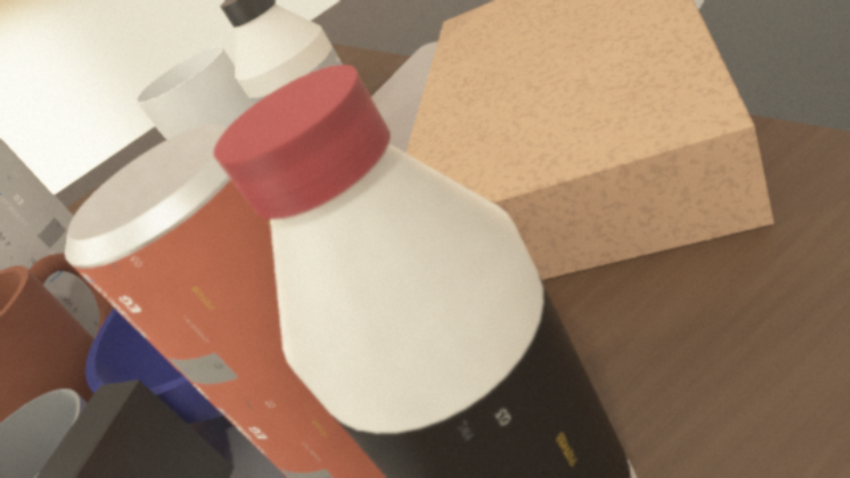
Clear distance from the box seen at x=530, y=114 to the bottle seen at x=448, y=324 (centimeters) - 7 centimeters
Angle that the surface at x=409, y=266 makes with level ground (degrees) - 62 deg
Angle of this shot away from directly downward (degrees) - 58 deg
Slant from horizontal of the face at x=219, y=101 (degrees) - 88 deg
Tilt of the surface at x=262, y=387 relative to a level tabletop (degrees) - 90 deg
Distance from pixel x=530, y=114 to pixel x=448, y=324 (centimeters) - 19 centimeters
